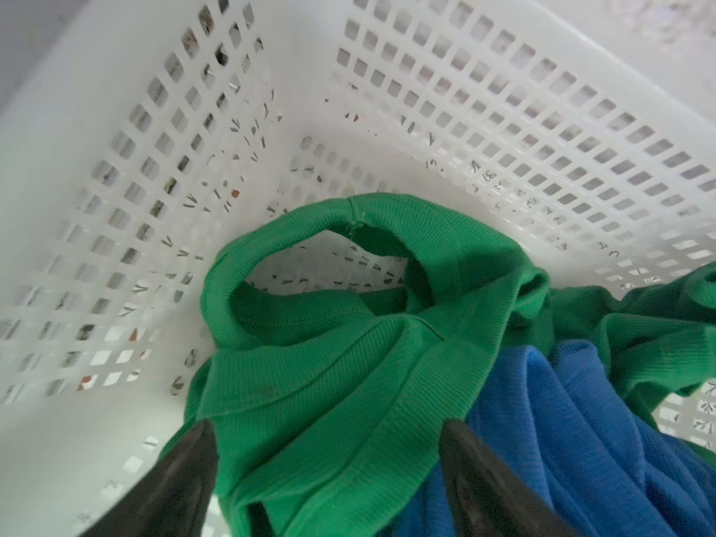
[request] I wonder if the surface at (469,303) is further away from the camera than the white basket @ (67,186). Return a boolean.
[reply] true
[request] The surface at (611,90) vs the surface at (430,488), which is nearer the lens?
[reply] Measured from the camera, the closer of the surface at (611,90) and the surface at (430,488) is the surface at (430,488).
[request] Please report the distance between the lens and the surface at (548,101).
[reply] The camera is separated from the surface at (548,101) by 15.2 cm.
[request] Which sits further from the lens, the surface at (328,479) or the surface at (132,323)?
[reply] In this photo, of the surface at (132,323) and the surface at (328,479), the more distant one is the surface at (132,323).
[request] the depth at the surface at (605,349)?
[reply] Relative to the camera, the surface at (605,349) sits at a depth of 16.7 cm.
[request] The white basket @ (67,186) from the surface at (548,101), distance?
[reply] The distance separating the white basket @ (67,186) and the surface at (548,101) is roughly 19.9 cm.
